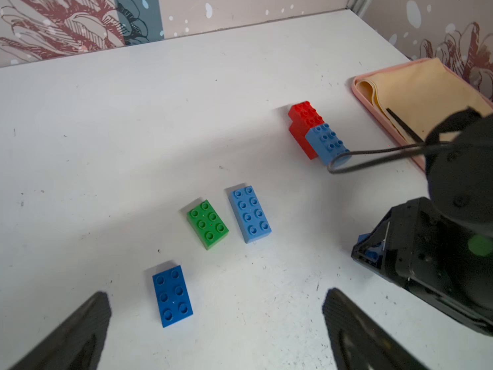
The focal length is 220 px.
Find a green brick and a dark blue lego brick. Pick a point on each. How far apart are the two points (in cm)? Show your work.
Green brick: at (204, 220), depth ≈ 27.6 cm
Dark blue lego brick: at (171, 292), depth ≈ 23.5 cm
Difference across the image ≈ 7.1 cm
Depth difference = 27.6 − 23.5 = 4.1 cm
Distance = √(difference across the image² + depth difference²) = √(7.1² + 4.1²) = 8.2 cm
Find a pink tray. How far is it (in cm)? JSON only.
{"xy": [381, 118], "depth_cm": 40.8}
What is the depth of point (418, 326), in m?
0.260
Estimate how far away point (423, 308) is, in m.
0.270
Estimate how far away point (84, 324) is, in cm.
7.8
